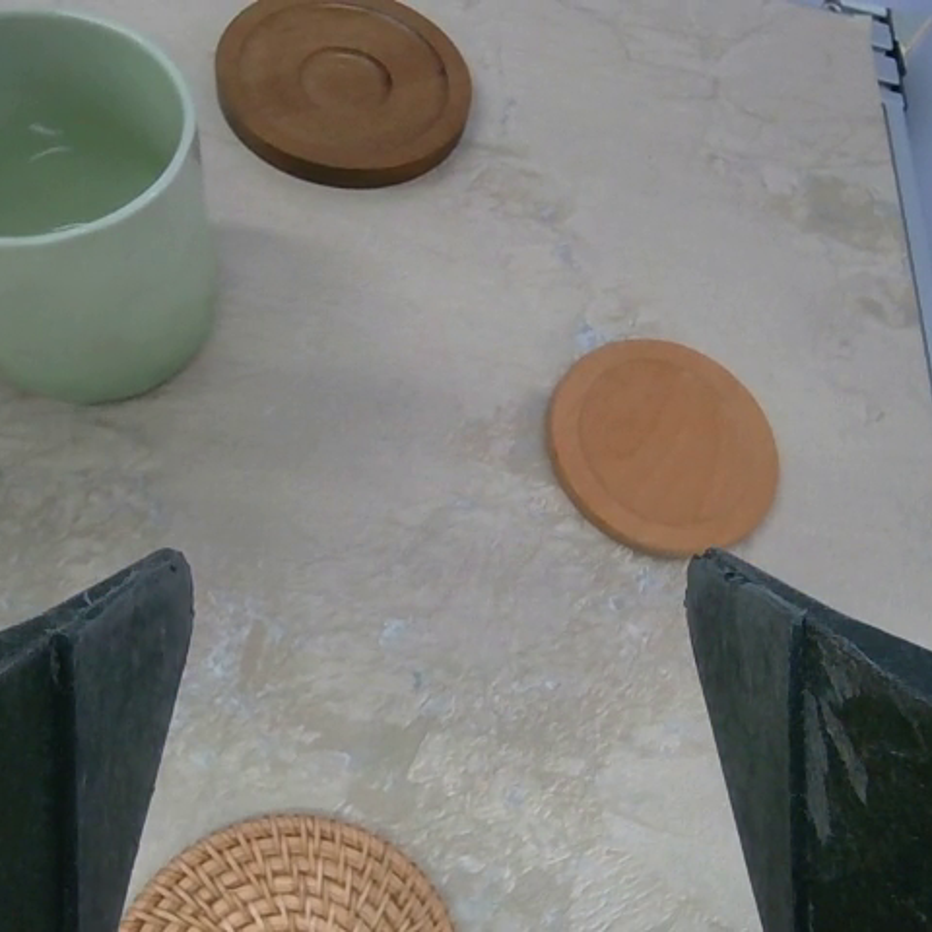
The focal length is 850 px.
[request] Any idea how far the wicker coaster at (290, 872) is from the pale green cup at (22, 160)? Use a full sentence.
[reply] As the crow flies, the wicker coaster at (290, 872) to the pale green cup at (22, 160) is 230 mm.
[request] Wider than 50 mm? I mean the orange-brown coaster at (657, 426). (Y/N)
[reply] Y
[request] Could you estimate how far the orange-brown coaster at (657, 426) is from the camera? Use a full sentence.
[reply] From the viewpoint of this photo, the orange-brown coaster at (657, 426) is 317 mm away.
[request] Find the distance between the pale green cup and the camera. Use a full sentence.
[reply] The camera is separated from the pale green cup by 263 mm.
